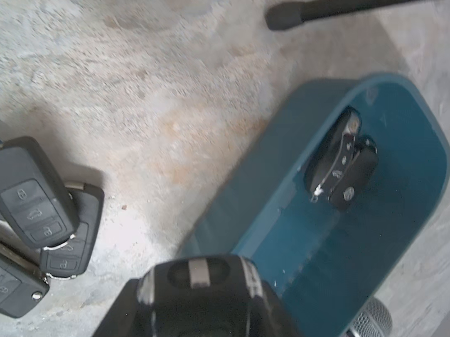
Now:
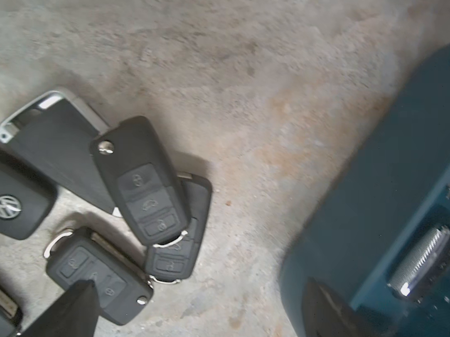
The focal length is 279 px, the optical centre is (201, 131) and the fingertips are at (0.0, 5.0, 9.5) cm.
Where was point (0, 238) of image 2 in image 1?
out of view
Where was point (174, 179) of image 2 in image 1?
[59, 192]
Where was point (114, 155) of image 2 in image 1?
out of view
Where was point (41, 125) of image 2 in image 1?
out of view
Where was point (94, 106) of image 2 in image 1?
out of view
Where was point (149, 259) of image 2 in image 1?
[43, 259]
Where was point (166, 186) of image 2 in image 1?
[50, 199]
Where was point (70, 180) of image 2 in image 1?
out of view
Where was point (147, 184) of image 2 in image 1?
[31, 197]
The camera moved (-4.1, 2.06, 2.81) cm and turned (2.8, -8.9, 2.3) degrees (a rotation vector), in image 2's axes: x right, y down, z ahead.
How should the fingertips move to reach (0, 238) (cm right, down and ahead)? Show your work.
Same point in image 1: out of view, so can't triangulate
Depth ≈ 15.8 cm
Right of the camera ≈ -11.4 cm
Down from the camera ≈ 5.7 cm
Offset = (right, down, depth) - fingertips = (-11.4, 5.7, 15.8) - (0.0, 5.0, 9.5) = (-11.4, 0.7, 6.3) cm
Between the fingers? no
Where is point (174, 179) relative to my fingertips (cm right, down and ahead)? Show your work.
Same point in image 1: (59, 192)
Lens distortion: small
Corrected for the turn = (59, 192) rotated by (-2.8, 8.9, -2.3) degrees = (111, 207)
Parallax in x = 111 - 174 = -63 px
Pixels from centre = 111 - 201 = -90 px
Depth = (focal length * move right - pixels from centre * move ahead) / parallax = (279 * (-4.1) - (-90) * 2.81) / (-63) = (-1143.9 - (-252.9)) / (-63) = -891 / (-63) = 14.1 cm
Right of the camera = (x - centre x) * depth / focal length = (174 - 201) * 14.1 / 279 = -1.4 cm
Down from the camera = (y - centre y) * depth / focal length = (179 - 131) * 14.1 / 279 = 2.4 cm
Offset = (right, down, depth) - fingertips = (-1.4, 2.4, 14.1) - (0.0, 5.0, 9.5) = (-1.4, -2.6, 4.6) cm
Between the fingers? no
